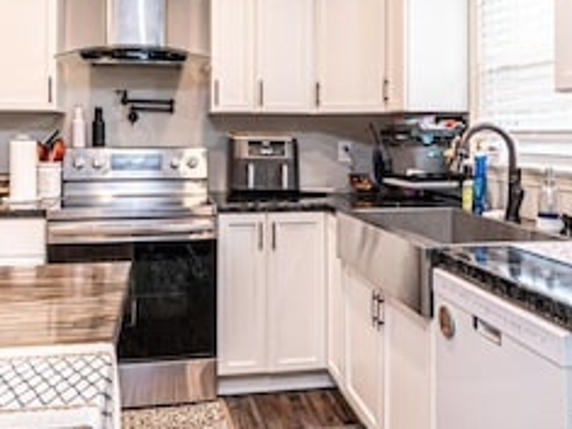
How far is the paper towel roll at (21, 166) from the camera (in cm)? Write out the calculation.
Edges: (24, 136), (23, 204)
Actual size ≈ 32.4 cm
Size in the image = √((24 − 23)² + (204 − 136)²) = 68 px
Focal length ≈ 640 px
Depth = focal length × actual size / size in the image = 640 × 32.4 / 68 = 304.9 cm
